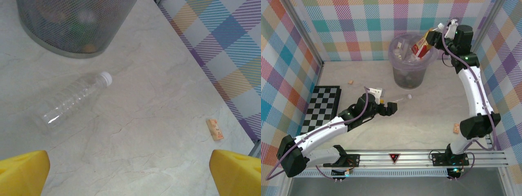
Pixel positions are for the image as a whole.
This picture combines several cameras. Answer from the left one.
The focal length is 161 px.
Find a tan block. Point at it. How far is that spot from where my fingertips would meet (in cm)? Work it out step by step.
Where the fingertips would meet: at (129, 159), depth ≈ 9.3 cm
Tan block: at (215, 129), depth ≈ 45.3 cm
Forward = object depth − fingertip depth = 45.3 − 9.3 = 36.0 cm
Right of the fingertips ≈ 24.7 cm
Down from the fingertips ≈ 5.2 cm
Distance = √(forward² + right² + down²) = √(36.0² + 24.7² + 5.2²) = 44.0 cm
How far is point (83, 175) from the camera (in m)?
0.26
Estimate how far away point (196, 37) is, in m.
0.68
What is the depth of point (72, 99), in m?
0.29
